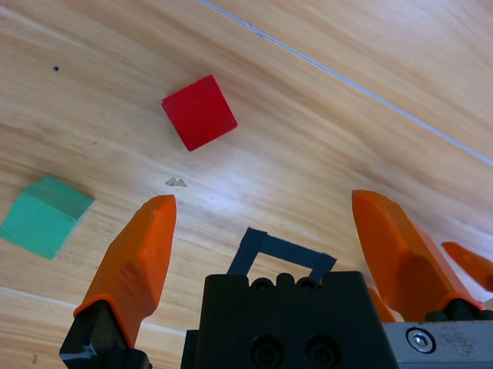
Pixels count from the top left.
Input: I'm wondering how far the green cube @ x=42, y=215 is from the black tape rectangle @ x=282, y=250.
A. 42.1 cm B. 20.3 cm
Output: B
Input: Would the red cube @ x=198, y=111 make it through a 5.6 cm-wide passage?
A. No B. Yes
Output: B
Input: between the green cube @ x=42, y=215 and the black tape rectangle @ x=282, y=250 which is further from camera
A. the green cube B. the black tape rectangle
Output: B
